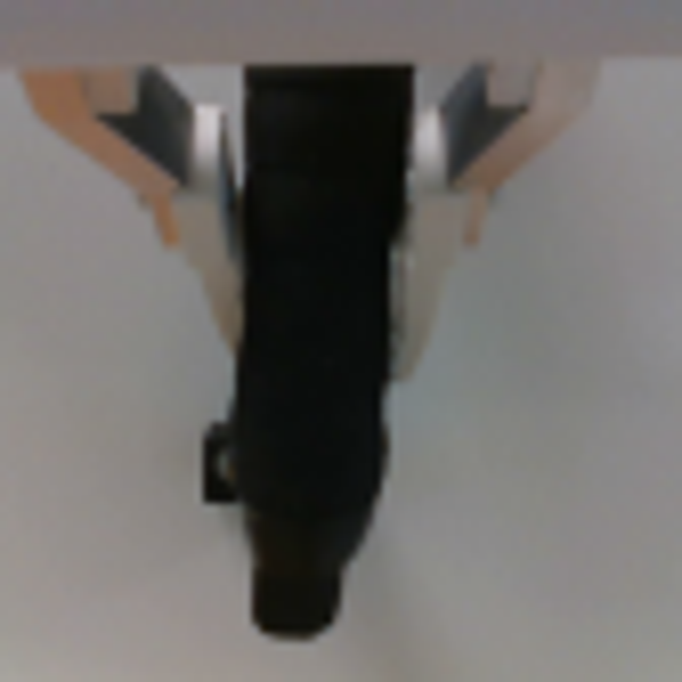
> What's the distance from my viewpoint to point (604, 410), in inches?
About 13.4 in.
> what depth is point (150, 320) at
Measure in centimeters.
About 32.8 cm.
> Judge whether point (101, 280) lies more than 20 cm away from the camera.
Yes.
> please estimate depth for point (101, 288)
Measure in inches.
About 12.9 in.
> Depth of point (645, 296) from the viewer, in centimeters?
About 34.6 cm.
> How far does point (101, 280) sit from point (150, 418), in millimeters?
About 56 mm.
